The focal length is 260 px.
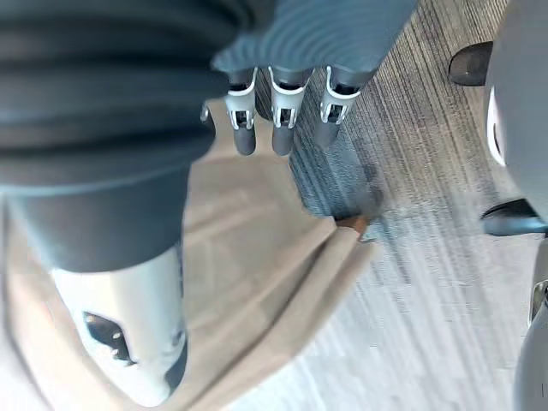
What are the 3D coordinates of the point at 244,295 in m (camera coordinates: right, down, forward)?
(-0.029, 0.103, 0.331)

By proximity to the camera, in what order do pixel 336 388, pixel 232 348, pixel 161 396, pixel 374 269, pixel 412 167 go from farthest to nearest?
pixel 336 388, pixel 374 269, pixel 412 167, pixel 232 348, pixel 161 396

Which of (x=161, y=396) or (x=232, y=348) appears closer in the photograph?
(x=161, y=396)

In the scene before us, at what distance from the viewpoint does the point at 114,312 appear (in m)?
0.068

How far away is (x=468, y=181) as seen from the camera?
52.2 centimetres

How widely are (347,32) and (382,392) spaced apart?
3.635 feet

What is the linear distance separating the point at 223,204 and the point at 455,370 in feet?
2.689

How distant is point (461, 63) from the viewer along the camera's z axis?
1.433 ft

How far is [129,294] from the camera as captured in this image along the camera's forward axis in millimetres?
66

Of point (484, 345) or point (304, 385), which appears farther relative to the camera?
point (304, 385)

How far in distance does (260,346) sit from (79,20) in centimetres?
35.6

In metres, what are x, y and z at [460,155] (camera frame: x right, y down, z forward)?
(0.383, -0.120, 0.512)

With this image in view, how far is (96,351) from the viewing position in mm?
75

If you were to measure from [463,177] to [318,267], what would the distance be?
36.9 cm

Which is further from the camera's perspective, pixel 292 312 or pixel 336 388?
pixel 336 388

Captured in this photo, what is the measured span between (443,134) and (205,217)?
49.4cm

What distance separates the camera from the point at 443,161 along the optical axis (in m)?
0.529

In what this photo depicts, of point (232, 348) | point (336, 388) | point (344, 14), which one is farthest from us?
point (336, 388)

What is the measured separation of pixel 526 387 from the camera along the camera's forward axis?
0.168m

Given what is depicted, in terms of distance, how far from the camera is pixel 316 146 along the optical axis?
0.638 metres

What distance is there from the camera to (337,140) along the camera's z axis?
2.004ft

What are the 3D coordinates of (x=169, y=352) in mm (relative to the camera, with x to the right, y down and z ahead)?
(-31, 43, 82)

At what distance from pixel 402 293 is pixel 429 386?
34.4 centimetres
